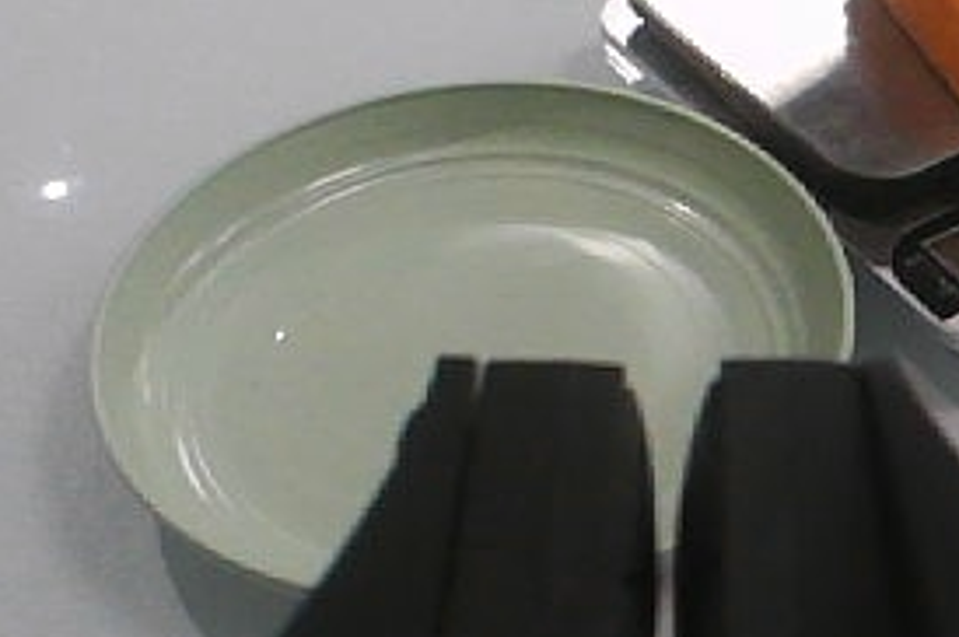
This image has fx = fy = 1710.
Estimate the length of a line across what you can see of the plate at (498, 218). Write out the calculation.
True size: about 19.6 cm
Edge pixels: (93, 369), (847, 279)
Apparent size = sqrt((847 - 93)^2 + (369 - 279)^2) = 759 px
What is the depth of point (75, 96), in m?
0.58
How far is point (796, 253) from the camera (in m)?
0.48
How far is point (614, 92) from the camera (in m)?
0.52
